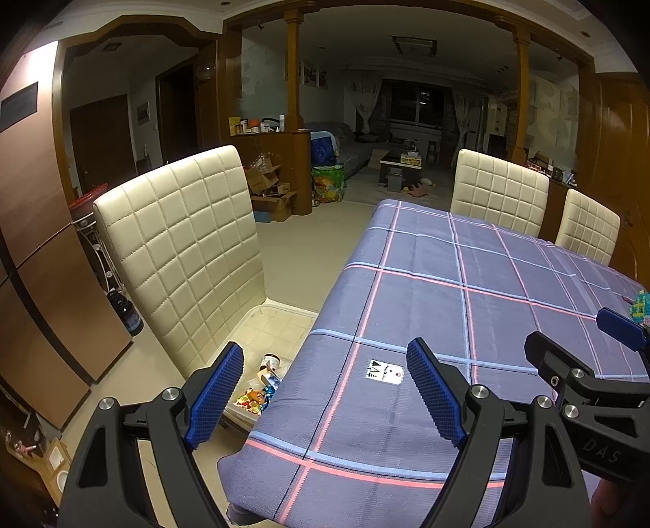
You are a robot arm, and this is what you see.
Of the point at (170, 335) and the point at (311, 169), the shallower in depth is the point at (170, 335).
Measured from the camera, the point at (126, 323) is 45.7 in away.
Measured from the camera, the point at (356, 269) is 17.3 in away.
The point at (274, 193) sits 90.5 in from the camera.
